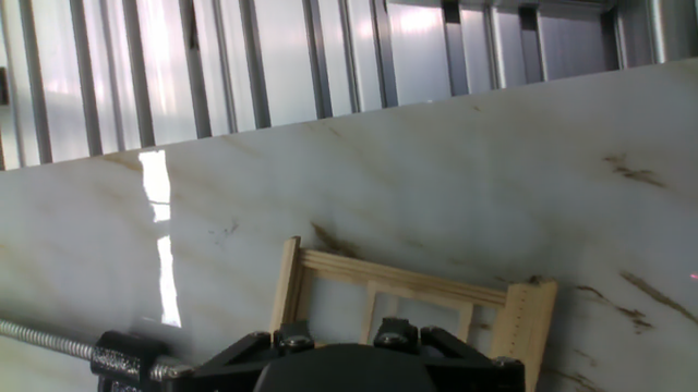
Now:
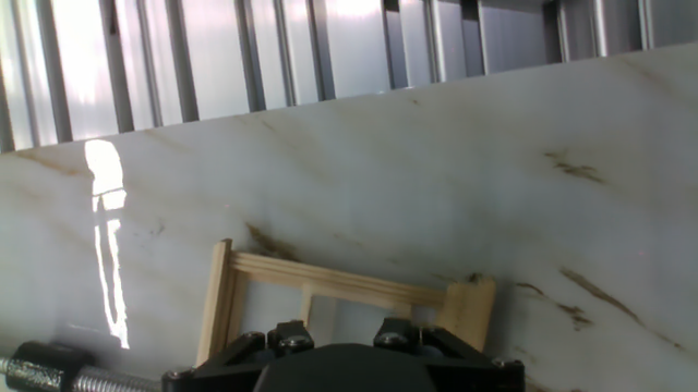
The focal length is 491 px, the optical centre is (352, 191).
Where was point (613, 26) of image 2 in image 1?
[671, 35]
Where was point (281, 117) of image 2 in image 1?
[347, 123]
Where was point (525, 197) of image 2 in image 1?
[584, 200]
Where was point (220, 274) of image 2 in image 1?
[290, 270]
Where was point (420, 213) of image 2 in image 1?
[480, 215]
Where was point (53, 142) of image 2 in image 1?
[137, 146]
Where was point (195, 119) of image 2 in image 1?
[267, 126]
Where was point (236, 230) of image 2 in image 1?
[302, 229]
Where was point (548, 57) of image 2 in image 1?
[606, 64]
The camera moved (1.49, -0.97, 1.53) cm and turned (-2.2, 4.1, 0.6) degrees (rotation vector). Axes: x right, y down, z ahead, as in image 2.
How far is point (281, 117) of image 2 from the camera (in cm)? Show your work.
In image 1: (347, 123)
Lens distortion: small
Corrected for the turn = (347, 123) rotated by (2.2, -4.1, -0.6) degrees = (311, 104)
Parallax in x = 311 - 281 = 30 px
Pixels from centre = 311 - 352 = -41 px
Depth = (focal length · move right - pixels from centre · move ahead) / parallax = (491 · 1.49 - (-41) · 1.53) / 30 = (731.59 - (-62.73)) / 30 = 794.32 / 30 = 26.5 cm
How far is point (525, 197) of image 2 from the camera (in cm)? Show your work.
In image 1: (584, 200)
Lens distortion: small
Corrected for the turn = (584, 200) rotated by (2.2, -4.1, -0.6) degrees = (542, 179)
Parallax in y = 179 - 197 = -18 px
Pixels from centre = 179 - 191 = -12 px
Depth = (focal length · move down - pixels from centre · move ahead) / parallax = (491 · (-0.97) - (-12) · 1.53) / (-18) = (-476.27 - (-18.36)) / (-18) = -457.91 / (-18) = 25.4 cm
